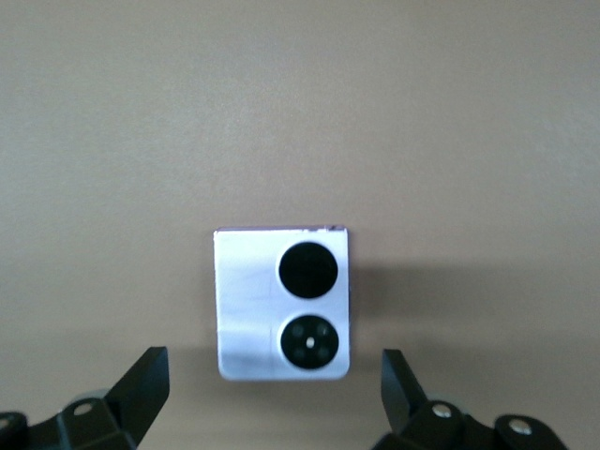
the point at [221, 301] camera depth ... 19.9 centimetres
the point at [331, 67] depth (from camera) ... 21.0 centimetres
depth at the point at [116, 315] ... 21.8 centimetres
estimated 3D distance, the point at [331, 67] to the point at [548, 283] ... 18.0 centimetres
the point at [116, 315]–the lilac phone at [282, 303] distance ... 10.5 centimetres
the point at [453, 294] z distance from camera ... 21.3 centimetres
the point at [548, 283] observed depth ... 21.2 centimetres
